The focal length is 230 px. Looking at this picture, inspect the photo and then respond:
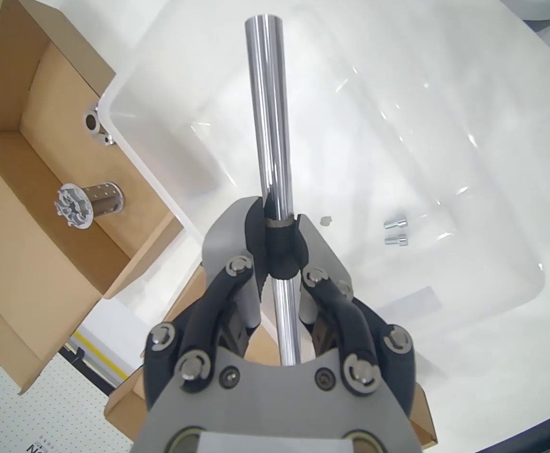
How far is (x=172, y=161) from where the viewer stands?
216 millimetres

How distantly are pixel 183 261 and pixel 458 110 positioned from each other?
0.357 metres

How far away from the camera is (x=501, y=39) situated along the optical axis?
0.168 meters

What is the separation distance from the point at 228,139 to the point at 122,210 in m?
0.201

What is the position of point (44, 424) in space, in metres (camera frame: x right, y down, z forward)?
(-1.310, 1.129, 1.143)

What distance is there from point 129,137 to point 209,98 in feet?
0.319

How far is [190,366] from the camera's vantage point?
6.1cm

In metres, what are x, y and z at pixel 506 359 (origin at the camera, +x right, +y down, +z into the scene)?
(0.280, 0.162, 0.259)

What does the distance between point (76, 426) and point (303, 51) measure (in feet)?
6.825

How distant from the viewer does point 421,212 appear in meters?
0.230

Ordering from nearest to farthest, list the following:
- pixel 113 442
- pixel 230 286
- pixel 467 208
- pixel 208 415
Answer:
pixel 208 415
pixel 230 286
pixel 467 208
pixel 113 442

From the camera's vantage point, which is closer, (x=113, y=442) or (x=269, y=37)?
(x=269, y=37)

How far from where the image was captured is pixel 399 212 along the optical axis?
0.772 ft

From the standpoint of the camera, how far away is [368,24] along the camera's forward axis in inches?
7.34

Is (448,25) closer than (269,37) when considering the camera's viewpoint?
No

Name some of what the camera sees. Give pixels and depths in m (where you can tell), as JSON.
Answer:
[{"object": "steel rod", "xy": [269, 109], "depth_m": 0.108}, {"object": "flanged collar", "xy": [97, 125]}, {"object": "perforated hub", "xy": [85, 203], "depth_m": 0.271}]

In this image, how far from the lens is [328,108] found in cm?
21.7

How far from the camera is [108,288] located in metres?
0.302
